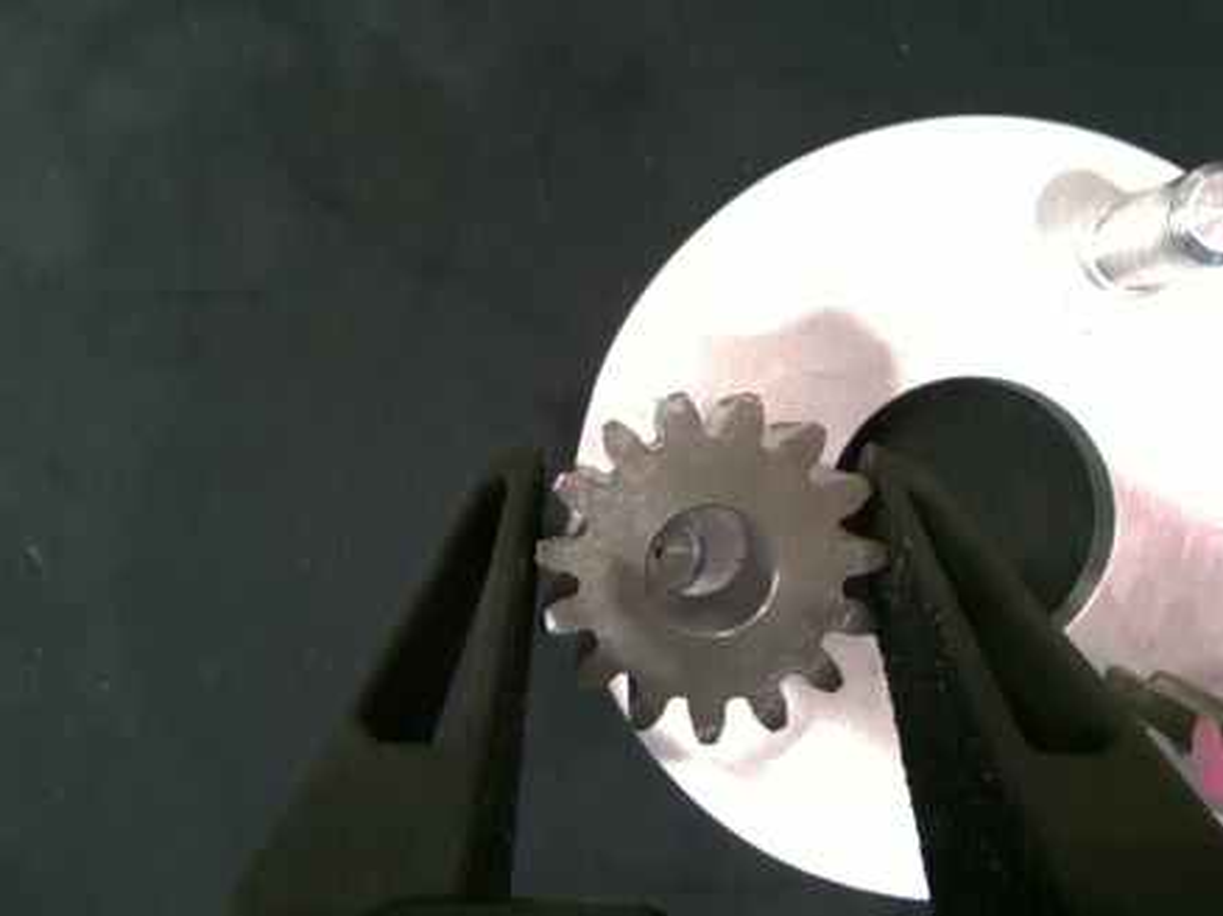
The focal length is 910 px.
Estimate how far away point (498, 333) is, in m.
0.162
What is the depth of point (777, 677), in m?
0.109
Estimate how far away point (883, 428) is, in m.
0.160
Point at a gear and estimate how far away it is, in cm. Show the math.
Pixel: (707, 548)
Endpoints: (679, 394), (734, 696)
Size in the image = √((734 − 679)² + (696 − 394)²) = 307 px
Actual size ≈ 3.7 cm
Depth = focal length × actual size / size in the image = 910 × 3.7 / 307 = 11.0 cm
